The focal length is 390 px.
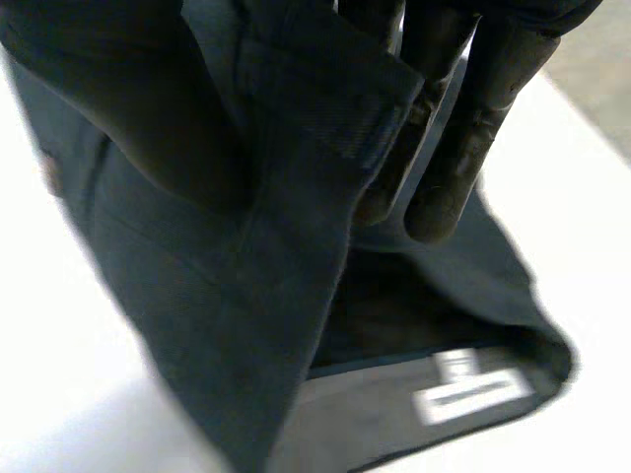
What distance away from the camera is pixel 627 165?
549mm

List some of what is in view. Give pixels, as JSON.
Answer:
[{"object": "white label", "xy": [462, 389]}]

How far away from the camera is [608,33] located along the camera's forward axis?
1.953ft

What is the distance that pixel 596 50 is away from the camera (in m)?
0.61

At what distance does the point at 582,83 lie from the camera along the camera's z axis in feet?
2.08
